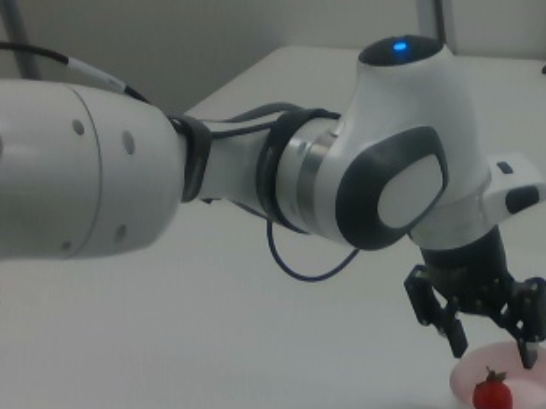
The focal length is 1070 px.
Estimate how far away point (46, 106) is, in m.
0.623
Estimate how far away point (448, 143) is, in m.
0.866
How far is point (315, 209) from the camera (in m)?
0.828
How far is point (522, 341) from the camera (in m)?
1.013
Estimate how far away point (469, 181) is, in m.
0.898
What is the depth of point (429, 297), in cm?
105.3
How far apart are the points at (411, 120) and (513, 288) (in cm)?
21.7
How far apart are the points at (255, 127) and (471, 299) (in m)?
0.269
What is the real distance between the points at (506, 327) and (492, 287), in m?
0.046
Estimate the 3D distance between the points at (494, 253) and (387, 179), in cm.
18.4
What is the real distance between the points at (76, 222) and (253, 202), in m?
0.261
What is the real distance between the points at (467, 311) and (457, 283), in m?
0.067
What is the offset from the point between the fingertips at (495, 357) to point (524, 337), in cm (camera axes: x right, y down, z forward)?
2.2, -2.2, -5.9
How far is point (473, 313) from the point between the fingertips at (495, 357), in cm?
7.0
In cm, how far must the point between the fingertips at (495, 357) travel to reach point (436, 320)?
7.1
